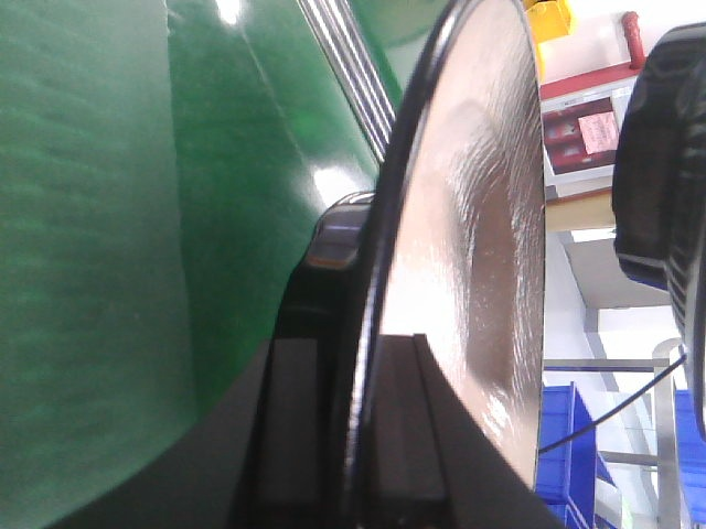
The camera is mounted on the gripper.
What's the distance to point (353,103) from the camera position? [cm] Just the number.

61.6

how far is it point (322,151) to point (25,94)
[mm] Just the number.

291

